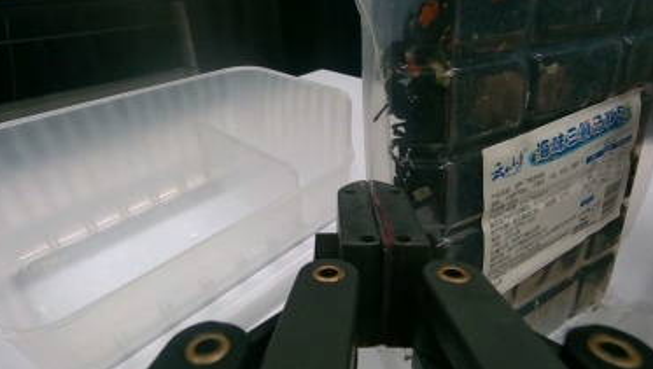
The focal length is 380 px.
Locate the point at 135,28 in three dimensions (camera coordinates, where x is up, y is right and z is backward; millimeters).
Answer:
(643, -788, -1582)

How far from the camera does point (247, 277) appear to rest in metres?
0.247

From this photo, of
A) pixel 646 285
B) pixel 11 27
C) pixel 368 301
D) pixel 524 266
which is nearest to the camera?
pixel 368 301

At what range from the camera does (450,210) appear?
120 mm

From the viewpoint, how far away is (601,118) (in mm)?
150

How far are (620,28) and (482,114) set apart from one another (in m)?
0.072

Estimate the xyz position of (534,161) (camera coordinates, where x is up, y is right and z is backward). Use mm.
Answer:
(8, 74, -135)

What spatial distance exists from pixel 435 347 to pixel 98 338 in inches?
6.90

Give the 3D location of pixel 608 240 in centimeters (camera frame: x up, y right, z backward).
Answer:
(-2.8, 14.2, -18.8)

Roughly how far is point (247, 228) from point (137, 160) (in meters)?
0.134

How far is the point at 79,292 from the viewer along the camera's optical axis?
0.793ft

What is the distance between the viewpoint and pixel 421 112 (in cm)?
12.3

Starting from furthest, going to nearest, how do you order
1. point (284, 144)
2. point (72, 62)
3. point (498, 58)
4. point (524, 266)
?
point (72, 62)
point (284, 144)
point (524, 266)
point (498, 58)

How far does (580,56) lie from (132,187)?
30.0 centimetres

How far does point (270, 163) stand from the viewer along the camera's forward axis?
0.260m

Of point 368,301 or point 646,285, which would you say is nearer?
point 368,301

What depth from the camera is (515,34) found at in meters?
0.105

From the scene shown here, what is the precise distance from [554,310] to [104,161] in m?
0.307

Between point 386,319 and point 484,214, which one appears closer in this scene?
point 386,319

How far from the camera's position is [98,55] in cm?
153.4

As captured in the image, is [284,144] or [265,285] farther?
[284,144]

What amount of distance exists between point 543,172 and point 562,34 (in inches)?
1.93

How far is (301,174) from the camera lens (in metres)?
0.334
